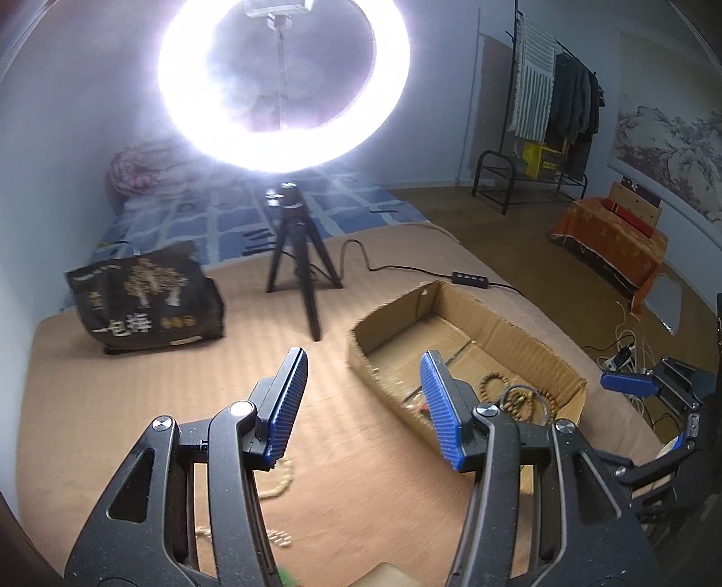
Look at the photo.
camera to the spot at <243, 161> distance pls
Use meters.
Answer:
0.258 meters
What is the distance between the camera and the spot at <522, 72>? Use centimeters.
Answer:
116.9 centimeters
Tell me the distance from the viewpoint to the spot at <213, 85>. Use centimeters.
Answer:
19.7 centimeters
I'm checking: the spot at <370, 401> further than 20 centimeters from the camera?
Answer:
yes
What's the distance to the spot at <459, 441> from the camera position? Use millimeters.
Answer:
66 millimeters
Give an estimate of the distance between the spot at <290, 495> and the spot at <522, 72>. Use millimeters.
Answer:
2150 millimeters
